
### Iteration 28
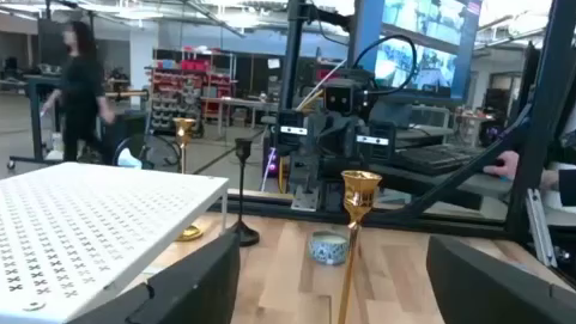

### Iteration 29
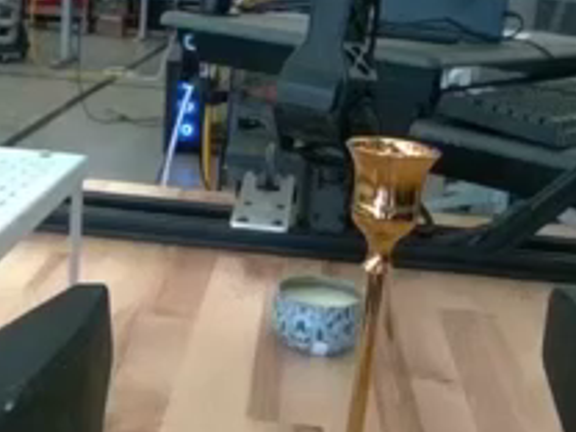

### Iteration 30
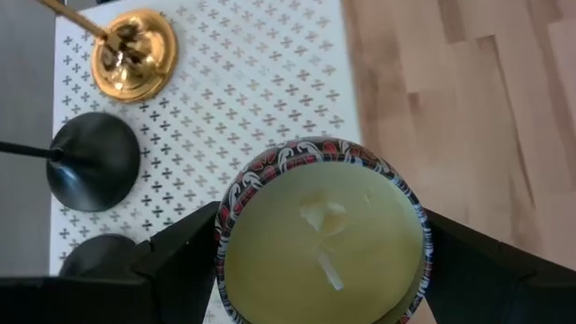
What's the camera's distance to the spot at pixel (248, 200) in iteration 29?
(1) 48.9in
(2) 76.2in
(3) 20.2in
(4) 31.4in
4
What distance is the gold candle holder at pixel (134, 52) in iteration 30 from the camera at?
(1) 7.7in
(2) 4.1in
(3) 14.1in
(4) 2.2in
1
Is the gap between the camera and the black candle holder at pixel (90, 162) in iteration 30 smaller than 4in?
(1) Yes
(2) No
2
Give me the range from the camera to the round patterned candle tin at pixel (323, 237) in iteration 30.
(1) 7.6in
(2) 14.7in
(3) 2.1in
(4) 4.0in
4
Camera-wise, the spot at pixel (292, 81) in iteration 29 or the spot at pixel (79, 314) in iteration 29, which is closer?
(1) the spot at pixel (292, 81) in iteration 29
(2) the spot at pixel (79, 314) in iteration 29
2
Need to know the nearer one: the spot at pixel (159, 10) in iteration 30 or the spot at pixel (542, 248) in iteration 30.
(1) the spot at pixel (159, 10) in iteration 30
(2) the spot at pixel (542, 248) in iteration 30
1
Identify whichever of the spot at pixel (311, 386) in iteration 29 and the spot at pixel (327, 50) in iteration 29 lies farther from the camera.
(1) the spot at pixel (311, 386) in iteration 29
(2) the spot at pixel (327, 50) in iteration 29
2
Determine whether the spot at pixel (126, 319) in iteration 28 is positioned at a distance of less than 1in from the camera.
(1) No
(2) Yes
1
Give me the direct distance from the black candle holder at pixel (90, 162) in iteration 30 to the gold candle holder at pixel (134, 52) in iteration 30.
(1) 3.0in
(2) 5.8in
1
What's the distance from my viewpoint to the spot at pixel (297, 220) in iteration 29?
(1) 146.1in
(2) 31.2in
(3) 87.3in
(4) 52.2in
2
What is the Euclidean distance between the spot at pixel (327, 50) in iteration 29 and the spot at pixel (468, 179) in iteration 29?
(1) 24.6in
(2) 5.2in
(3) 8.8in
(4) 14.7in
4
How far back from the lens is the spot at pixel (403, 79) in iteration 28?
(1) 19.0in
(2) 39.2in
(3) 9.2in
2
